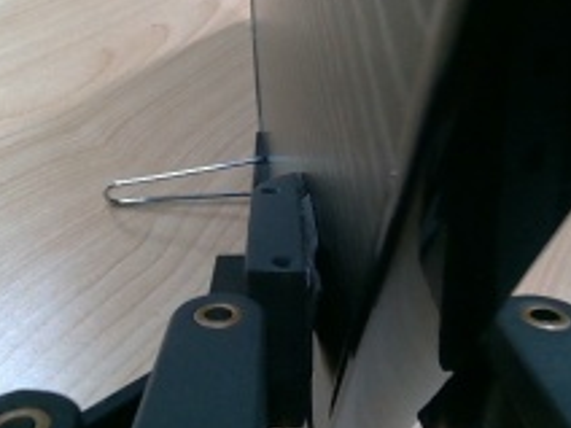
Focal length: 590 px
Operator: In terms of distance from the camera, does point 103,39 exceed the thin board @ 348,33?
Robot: Yes.
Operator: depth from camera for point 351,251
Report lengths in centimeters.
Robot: Point 351,251 is at a depth of 7.5cm.
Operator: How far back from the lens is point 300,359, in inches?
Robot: The range from the camera to point 300,359 is 3.4in.
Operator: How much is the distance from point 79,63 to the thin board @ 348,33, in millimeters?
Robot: A string stretched from point 79,63 to the thin board @ 348,33 would measure 265mm.
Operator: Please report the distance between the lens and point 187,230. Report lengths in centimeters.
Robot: In this image, the depth of point 187,230 is roughly 26.8cm.
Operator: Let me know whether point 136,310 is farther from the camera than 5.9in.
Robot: Yes.
